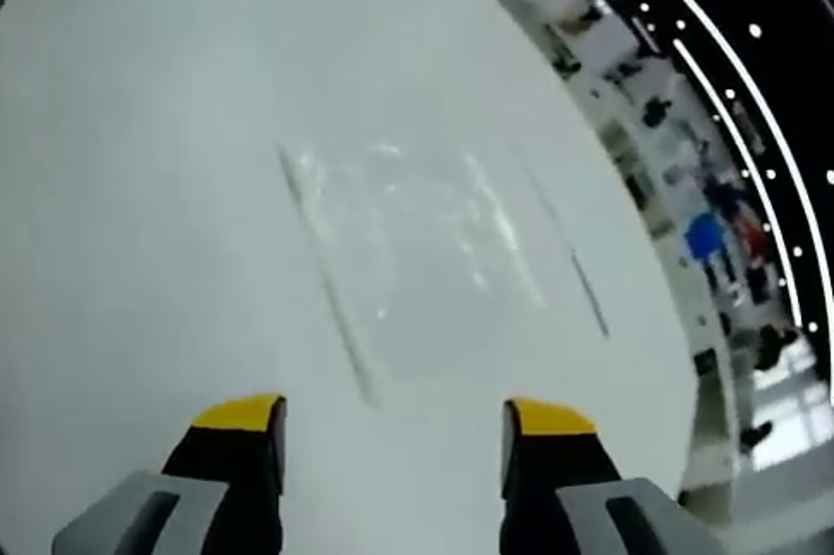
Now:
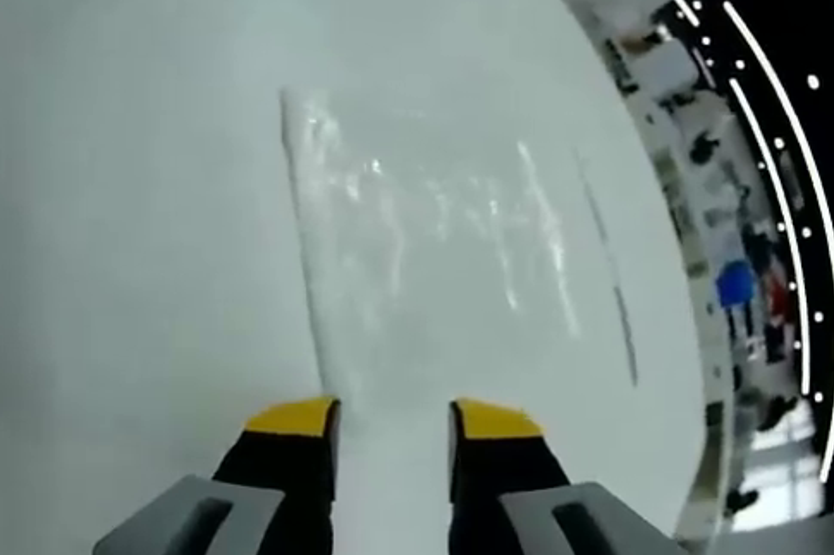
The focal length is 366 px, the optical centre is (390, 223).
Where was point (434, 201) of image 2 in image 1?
[395, 210]
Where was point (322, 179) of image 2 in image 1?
[301, 207]
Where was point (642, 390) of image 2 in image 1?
[618, 348]
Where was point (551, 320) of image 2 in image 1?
[514, 295]
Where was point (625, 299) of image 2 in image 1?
[585, 268]
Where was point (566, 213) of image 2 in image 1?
[515, 200]
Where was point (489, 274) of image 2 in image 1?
[451, 263]
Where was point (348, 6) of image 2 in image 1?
[296, 48]
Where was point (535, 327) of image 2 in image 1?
[500, 303]
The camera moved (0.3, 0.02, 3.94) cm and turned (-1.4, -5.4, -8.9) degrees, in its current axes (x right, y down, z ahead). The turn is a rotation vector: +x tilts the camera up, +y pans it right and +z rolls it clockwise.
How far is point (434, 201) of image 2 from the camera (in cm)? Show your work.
Same point in image 1: (395, 210)
Lens distortion: small
With the camera's turn undone = (395, 210) rotated by (1.4, 5.4, 8.9) degrees = (432, 205)
Shift in y = 205 − 201 = 4 px, too small to triangulate
Estimated depth ≈ 21.4 cm
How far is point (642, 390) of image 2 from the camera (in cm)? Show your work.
Same point in image 1: (618, 348)
Lens distortion: too large to triangulate
Estimated depth ≈ 33.1 cm
